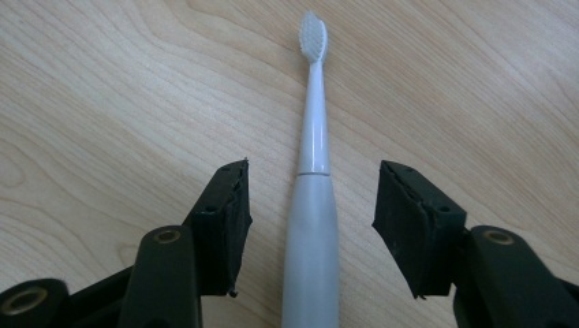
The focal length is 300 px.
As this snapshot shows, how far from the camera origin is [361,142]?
160mm

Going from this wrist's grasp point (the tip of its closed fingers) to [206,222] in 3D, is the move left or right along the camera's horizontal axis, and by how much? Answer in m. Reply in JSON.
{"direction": "left", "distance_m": 0.028}

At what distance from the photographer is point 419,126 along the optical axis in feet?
0.546

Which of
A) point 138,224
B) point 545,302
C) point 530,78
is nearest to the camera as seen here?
point 545,302

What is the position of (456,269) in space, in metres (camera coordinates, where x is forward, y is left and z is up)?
(0.070, -0.040, -0.025)

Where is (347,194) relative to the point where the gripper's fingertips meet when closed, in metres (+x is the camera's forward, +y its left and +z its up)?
(0.043, -0.022, -0.010)

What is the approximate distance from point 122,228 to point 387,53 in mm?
167

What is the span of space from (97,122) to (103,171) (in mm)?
25

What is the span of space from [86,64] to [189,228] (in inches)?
5.04

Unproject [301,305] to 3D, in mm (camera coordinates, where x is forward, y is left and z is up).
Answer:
(126, -5, -60)

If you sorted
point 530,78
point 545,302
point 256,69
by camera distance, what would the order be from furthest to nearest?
point 530,78, point 256,69, point 545,302

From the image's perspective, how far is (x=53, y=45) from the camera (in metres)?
0.147

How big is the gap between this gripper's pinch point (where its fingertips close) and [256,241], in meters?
0.052

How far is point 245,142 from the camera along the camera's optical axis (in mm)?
152

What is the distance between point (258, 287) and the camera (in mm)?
142

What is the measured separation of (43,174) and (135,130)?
1.78 inches

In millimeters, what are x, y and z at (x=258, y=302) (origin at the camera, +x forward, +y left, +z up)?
(141, 14, -66)

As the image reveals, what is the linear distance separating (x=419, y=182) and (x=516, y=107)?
143 mm

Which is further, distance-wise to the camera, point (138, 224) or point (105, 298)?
point (138, 224)

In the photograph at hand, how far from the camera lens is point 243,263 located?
143 mm

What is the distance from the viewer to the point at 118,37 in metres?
0.152

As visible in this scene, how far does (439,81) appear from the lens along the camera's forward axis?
0.172 m

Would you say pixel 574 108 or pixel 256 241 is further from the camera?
pixel 574 108

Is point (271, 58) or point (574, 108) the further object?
point (574, 108)

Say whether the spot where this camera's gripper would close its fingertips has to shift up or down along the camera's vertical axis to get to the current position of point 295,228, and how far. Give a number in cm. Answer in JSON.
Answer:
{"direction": "down", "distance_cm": 2.3}

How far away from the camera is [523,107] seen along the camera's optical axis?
6.98 inches

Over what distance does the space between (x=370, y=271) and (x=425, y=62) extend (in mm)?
123
